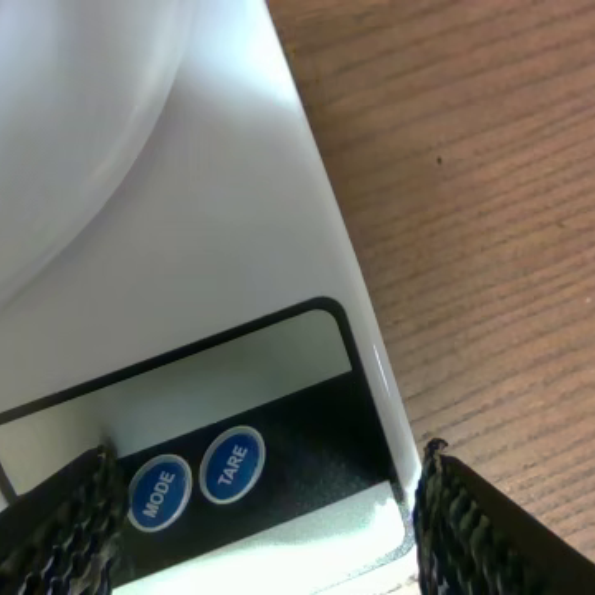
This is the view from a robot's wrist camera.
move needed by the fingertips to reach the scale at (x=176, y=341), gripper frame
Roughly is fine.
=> left 16 mm, up 24 mm and forward 10 mm
